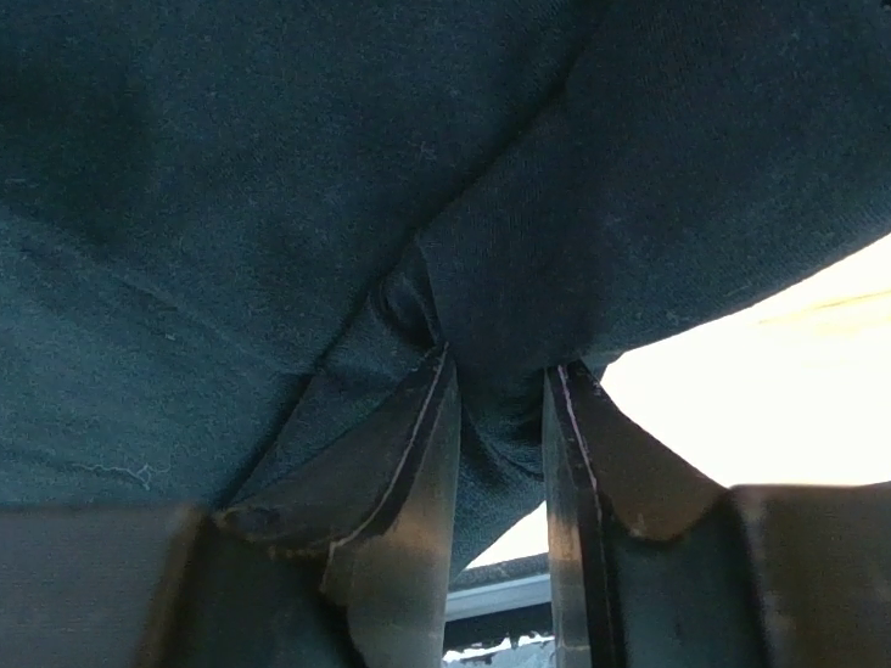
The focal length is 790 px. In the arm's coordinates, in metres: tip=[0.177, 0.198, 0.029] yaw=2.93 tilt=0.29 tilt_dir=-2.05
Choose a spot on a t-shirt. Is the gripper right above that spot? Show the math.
T-shirt: at (96, 78)
Spot straight below the gripper: (495, 364)
Gap right in the image ≈ -0.059 m
Gap up in the image ≈ 0.057 m
Image right, in the arm's axes = (cos(yaw), sin(yaw)) = (cos(2.93), sin(2.93)) = (-0.978, 0.210)
Image up, in the arm's axes = (-sin(yaw), cos(yaw)) = (-0.210, -0.978)
Move = gap right × image right + gap up × image up = -0.059 × (-0.978, 0.210) + 0.057 × (-0.210, -0.978) = (0.046, -0.068) m
Goal = tip + move = (0.177, 0.198) + (0.046, -0.068) = (0.223, 0.130) m
Distance to move = √(0.046² + (-0.068)²) = 0.082 m
Lined up (within 0.02 m)? 0.082 ≥ 0.02, so no
